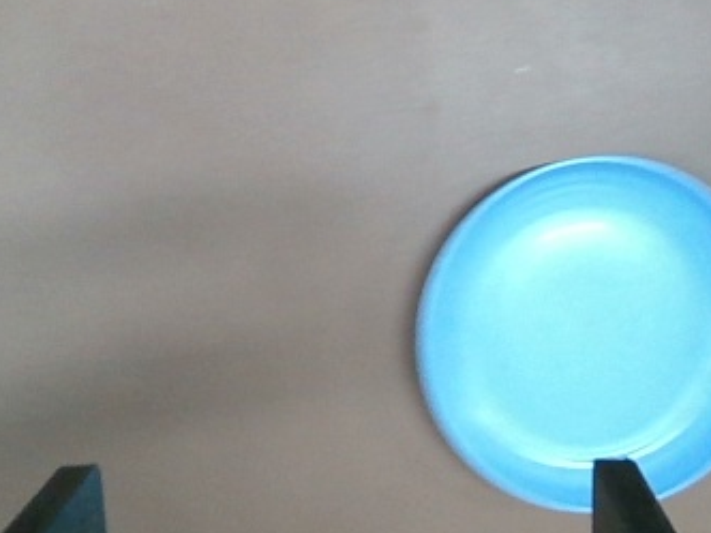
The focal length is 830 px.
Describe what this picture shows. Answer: A round, light-blue plate sits on a plain grey-brown surface, partly cut off at the right side of the picture, with two dark gripper fingertips at the bottom edge.
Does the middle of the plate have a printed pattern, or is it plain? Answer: The middle of the plate is plain, with no printed pattern.
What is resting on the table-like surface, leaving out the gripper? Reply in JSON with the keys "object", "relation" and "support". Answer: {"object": "plate", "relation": "on", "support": "flat surface"}
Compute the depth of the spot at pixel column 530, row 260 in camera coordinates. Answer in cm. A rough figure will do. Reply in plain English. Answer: Close to 46 cm.
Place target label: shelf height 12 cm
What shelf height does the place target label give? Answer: The label gives a shelf height of 12 cm.
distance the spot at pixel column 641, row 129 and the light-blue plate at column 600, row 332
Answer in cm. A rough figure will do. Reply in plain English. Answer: Somewhere around 12 cm.
